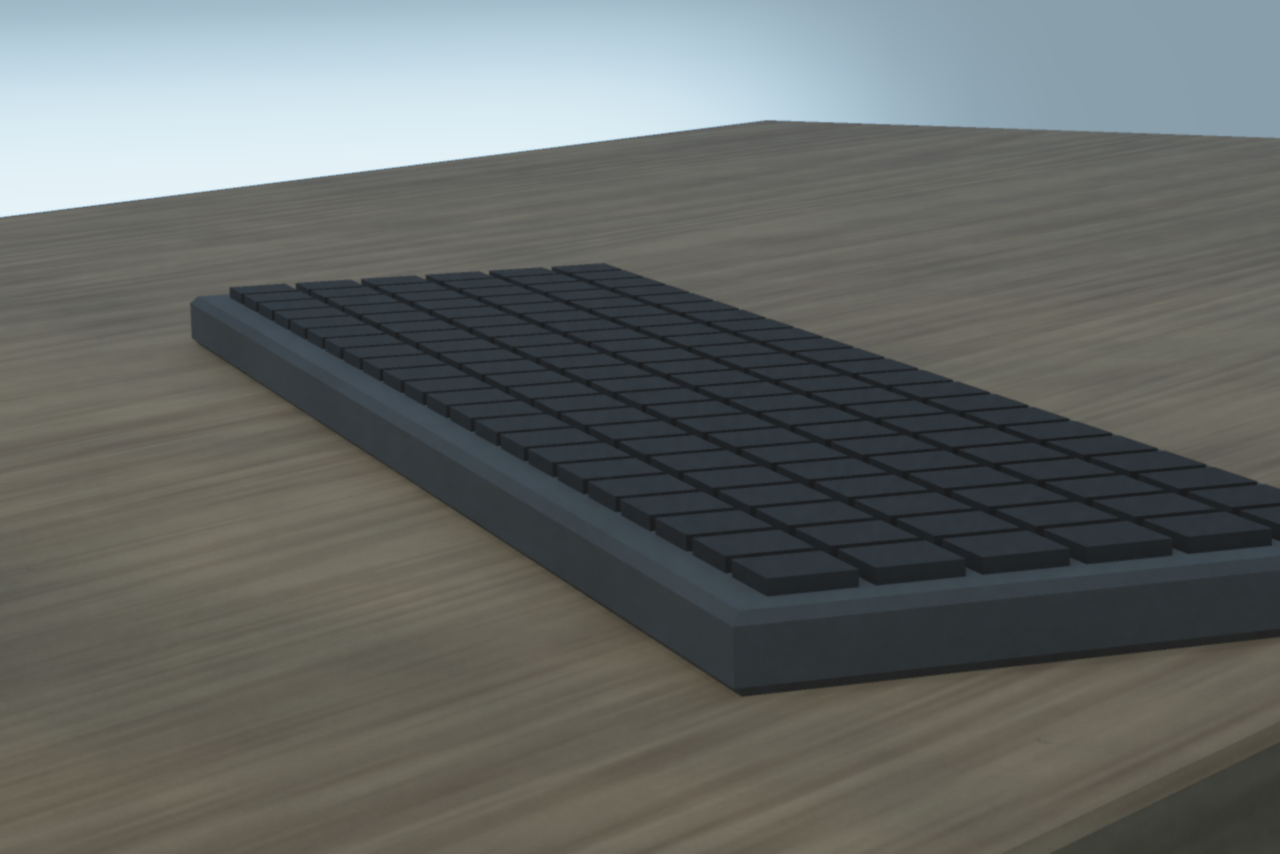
Q: Would the keyboard at pixel <763, 477> be more than 1000 millimetres from the camera in this shot?
[a] Yes
[b] No
A: b
Q: Along the viewing direction, how far away is the spot at pixel <810, 388>?
[a] 702 millimetres
[b] 2838 millimetres
[c] 1412 millimetres
[d] 5705 millimetres
A: a
Q: If you measured from the camera, how much farther would the spot at pixel <377, 388> be than the spot at pixel <705, 568>?
[a] 292 millimetres
[b] 198 millimetres
[c] 432 millimetres
A: b
